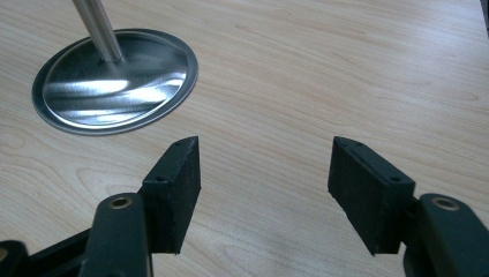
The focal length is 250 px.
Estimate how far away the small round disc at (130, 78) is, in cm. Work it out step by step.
Physical span ≈ 14.3 cm
Edge pixels: (34, 102), (196, 63)
Span in pixels = √((196 − 34)² + (102 − 63)²) = 167 px
Distance from the camera = focal length × physical span / span in pixels = 250 × 14.3 / 167 = 21.4 cm
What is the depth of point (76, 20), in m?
0.290
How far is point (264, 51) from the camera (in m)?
0.265
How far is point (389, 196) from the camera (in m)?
0.070
